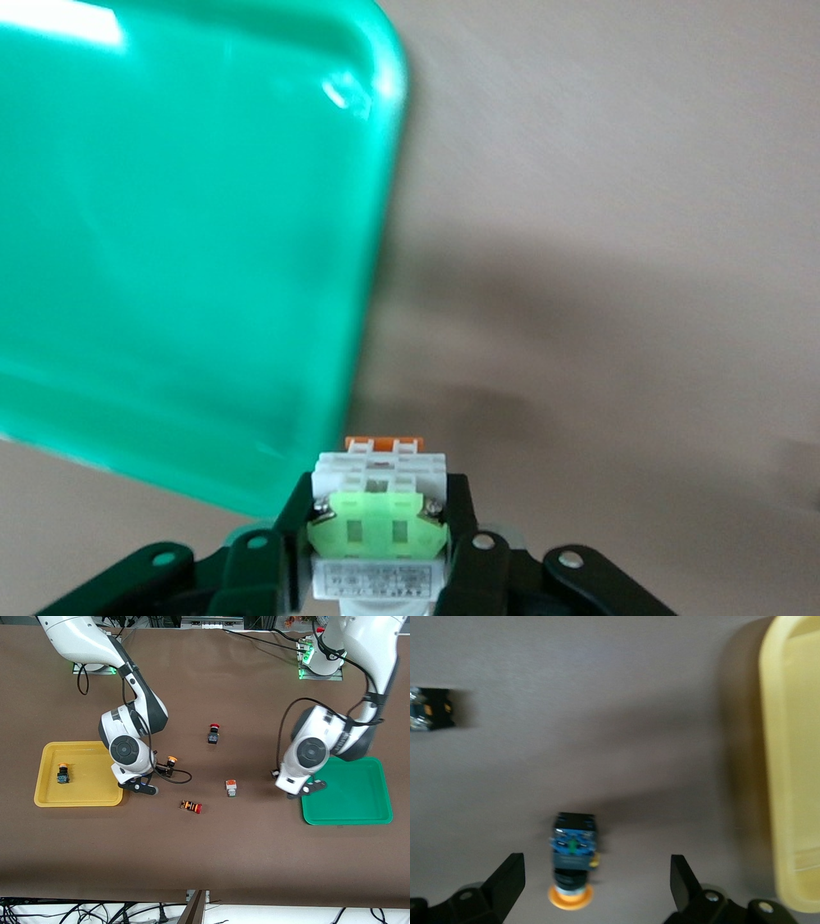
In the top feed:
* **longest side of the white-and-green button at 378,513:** 37 mm.
